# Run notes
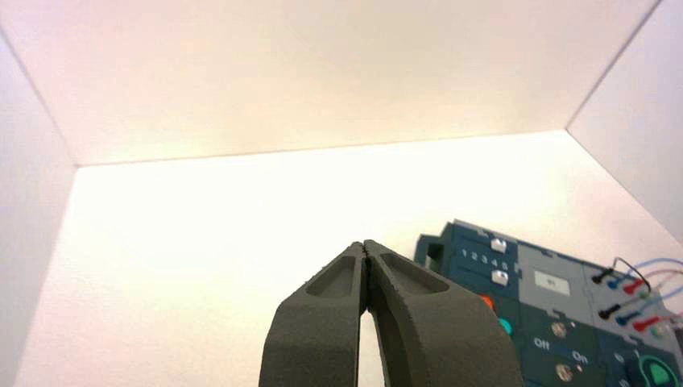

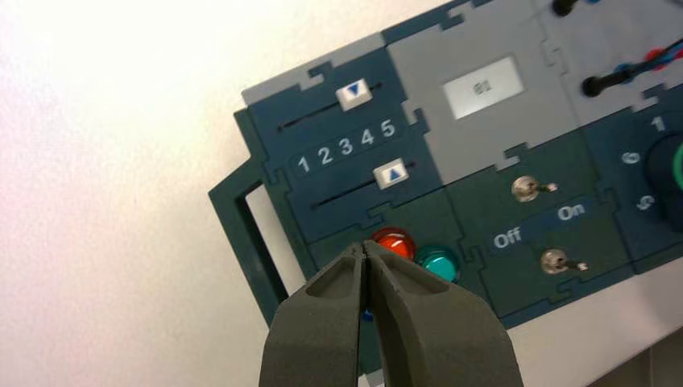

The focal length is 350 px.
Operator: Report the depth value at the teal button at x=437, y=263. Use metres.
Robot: 0.229
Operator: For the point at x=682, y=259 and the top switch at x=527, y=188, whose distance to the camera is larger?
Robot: point at x=682, y=259
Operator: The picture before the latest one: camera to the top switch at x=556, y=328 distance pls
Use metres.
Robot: 0.447
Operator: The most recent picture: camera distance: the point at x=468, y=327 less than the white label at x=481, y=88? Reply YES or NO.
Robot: YES
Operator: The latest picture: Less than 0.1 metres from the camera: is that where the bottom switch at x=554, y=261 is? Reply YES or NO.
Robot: NO
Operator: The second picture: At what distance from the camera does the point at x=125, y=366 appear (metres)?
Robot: 0.325
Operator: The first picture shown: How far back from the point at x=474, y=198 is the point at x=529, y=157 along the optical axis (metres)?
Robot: 0.111
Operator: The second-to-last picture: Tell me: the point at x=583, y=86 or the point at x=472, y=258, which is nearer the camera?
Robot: point at x=472, y=258
